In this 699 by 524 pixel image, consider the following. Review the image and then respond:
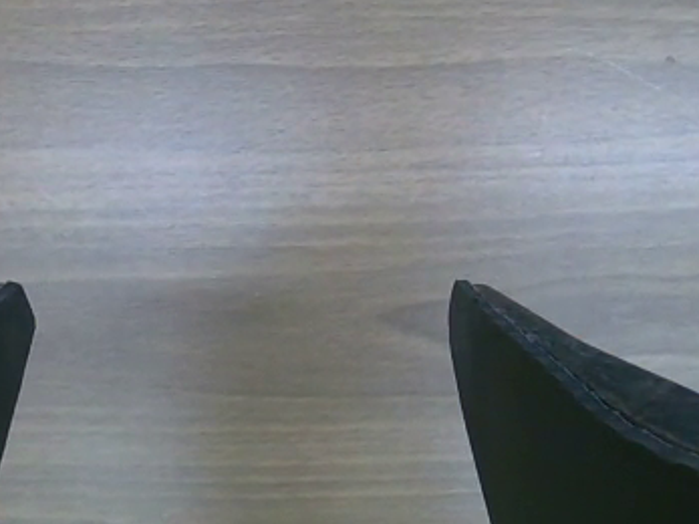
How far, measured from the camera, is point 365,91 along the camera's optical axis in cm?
24.5

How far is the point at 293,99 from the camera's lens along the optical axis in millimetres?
244

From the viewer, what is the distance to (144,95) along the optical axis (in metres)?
0.240

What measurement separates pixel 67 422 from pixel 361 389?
0.092 metres

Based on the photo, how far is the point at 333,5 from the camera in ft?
0.798

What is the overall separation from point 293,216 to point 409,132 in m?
0.045

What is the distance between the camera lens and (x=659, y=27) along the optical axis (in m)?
0.252

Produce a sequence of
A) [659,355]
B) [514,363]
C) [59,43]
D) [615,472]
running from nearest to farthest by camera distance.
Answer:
[615,472] < [514,363] < [59,43] < [659,355]

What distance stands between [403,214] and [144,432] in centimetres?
10.6

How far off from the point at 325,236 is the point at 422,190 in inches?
1.31

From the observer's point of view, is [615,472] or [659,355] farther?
[659,355]

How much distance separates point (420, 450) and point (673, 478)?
0.182m

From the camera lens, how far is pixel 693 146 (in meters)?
0.255

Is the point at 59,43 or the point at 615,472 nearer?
the point at 615,472

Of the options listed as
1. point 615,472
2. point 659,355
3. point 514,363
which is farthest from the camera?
point 659,355

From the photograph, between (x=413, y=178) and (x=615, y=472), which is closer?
(x=615, y=472)

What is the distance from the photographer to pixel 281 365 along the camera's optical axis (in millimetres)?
247

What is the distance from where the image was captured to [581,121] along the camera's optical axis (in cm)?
25.2

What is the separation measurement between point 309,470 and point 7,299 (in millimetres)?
138

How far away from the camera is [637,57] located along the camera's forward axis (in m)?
0.252

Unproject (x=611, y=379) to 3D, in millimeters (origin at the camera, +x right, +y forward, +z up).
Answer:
(31, 99, -14)

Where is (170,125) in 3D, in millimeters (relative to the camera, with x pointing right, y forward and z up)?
(-56, 241, 43)

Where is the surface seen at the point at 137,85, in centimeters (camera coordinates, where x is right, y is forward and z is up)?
(-6.6, 23.9, 5.5)
